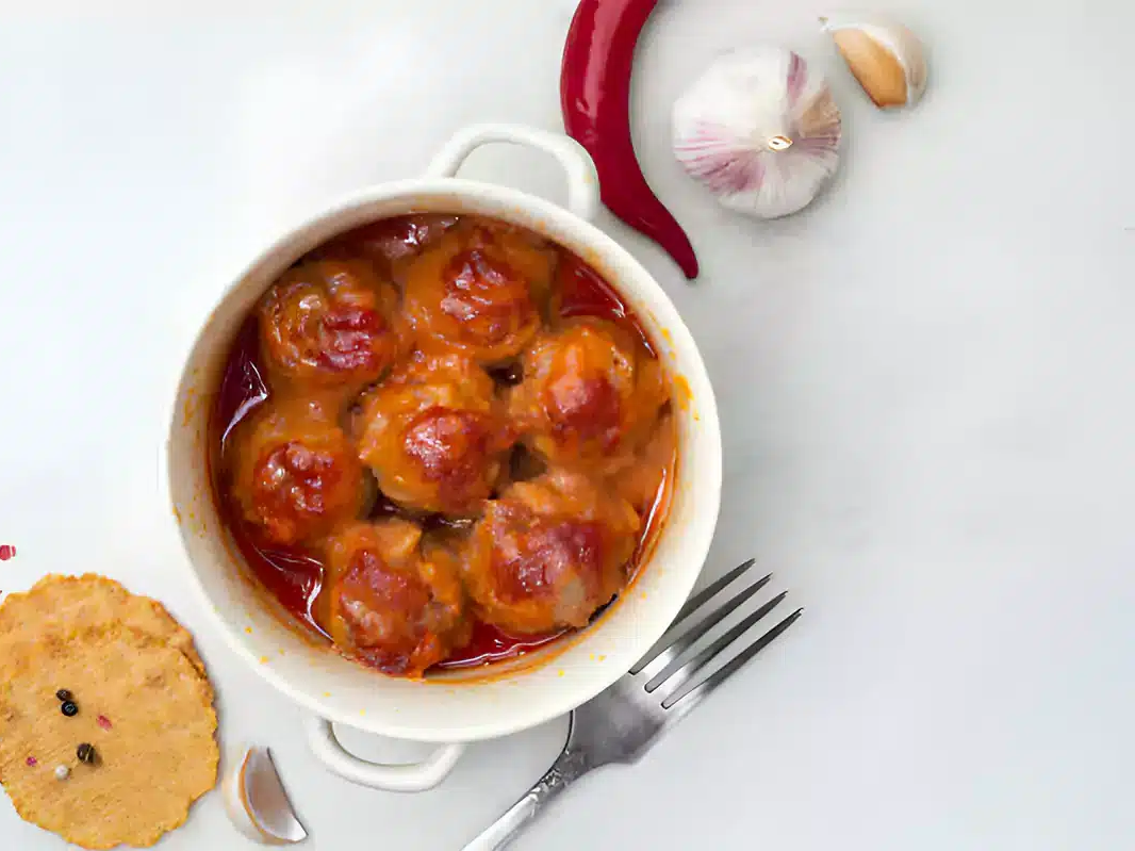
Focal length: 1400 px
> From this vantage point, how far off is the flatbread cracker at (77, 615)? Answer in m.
0.475m.
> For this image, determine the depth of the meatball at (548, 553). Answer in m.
0.400m.
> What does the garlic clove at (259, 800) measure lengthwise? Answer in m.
0.035m.
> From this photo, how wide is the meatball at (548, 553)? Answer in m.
0.053m.
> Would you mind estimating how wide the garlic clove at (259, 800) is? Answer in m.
0.021m.
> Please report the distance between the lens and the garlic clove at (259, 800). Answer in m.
0.474m.
